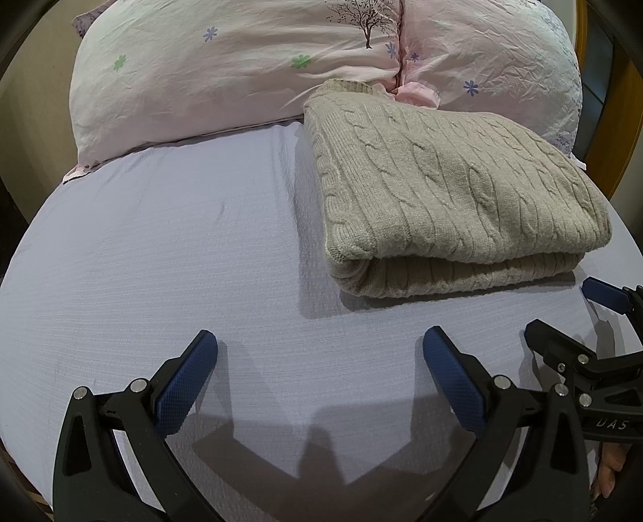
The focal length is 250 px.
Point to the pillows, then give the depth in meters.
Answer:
(225, 68), 0.201 meters

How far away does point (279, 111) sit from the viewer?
25.3cm

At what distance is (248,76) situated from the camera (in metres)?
0.212

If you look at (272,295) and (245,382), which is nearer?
(245,382)

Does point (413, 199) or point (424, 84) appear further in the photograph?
point (424, 84)

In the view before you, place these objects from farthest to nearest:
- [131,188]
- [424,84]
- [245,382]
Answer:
[424,84] → [131,188] → [245,382]

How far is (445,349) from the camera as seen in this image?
8.6cm

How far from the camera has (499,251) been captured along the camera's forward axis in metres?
0.106

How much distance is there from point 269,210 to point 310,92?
180 mm

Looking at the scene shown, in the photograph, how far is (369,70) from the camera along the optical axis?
0.238 metres

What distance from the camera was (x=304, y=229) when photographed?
0.155 metres

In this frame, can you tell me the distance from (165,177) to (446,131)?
9.88 inches

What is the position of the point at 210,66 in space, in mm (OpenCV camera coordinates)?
(-123, -224, 195)

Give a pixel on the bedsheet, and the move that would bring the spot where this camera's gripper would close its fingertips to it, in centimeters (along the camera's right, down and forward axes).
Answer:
[161, 261], offset (-10.4, -3.6, 1.0)

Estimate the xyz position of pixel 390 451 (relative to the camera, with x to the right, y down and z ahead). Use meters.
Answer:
(0.030, 0.079, 0.079)

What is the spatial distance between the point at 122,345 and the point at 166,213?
11.1 cm

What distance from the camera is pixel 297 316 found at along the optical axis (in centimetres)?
11.9

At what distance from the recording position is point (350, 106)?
0.134 m

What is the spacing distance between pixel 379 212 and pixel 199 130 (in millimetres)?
275
